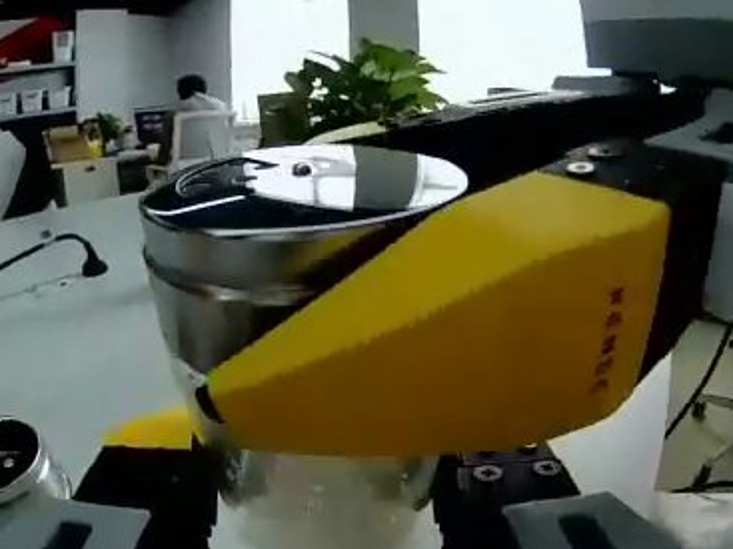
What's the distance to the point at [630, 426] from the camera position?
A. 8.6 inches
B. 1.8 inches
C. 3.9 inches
A. 8.6 inches

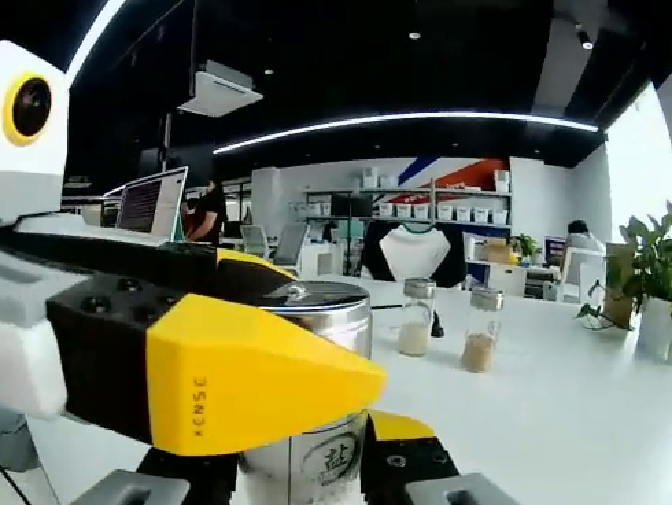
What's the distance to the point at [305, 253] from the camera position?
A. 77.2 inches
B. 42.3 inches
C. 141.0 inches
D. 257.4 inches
C. 141.0 inches

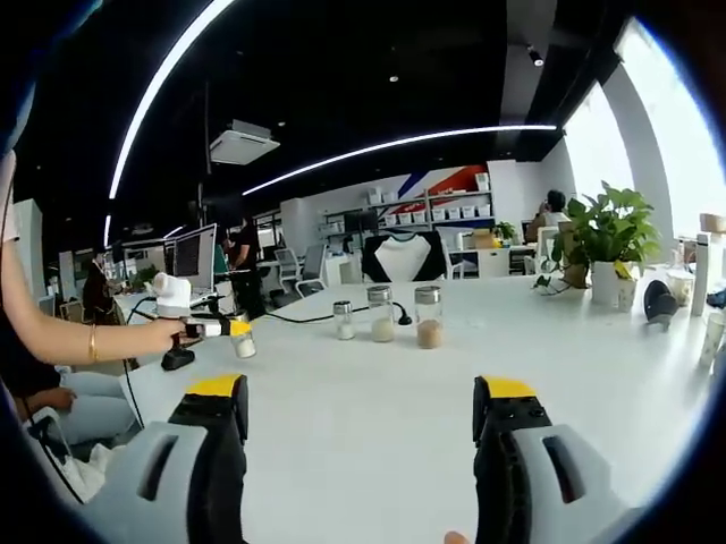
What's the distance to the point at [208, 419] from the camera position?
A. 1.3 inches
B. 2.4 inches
B. 2.4 inches

